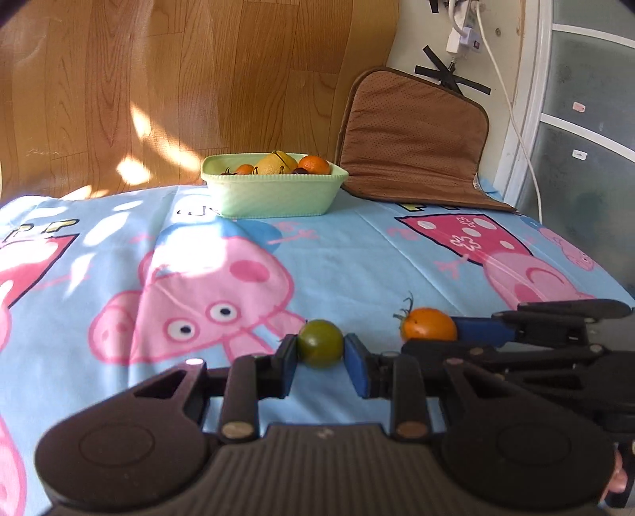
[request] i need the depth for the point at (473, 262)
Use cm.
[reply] 30.2 centimeters
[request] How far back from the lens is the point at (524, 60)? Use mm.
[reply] 491 millimeters
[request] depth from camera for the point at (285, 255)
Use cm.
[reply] 26.7 centimeters
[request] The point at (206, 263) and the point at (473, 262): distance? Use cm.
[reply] 27.5 centimeters
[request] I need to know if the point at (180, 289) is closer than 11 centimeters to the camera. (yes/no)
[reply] No
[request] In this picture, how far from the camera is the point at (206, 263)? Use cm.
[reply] 23.9 centimeters
